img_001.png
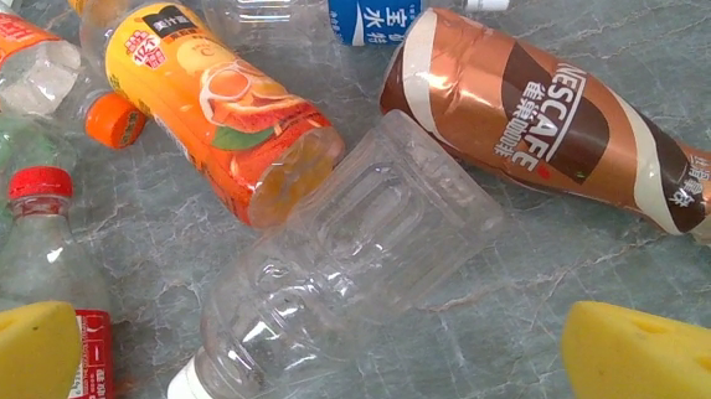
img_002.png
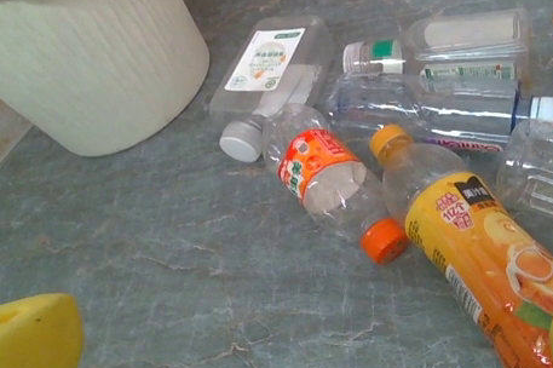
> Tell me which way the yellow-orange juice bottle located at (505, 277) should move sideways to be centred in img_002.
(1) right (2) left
2
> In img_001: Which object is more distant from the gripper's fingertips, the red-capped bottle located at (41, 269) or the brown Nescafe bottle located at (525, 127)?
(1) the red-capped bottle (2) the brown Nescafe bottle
1
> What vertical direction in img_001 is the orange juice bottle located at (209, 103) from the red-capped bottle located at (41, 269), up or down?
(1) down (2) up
2
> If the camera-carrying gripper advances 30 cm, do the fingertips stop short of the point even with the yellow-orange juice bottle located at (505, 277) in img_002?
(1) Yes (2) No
2
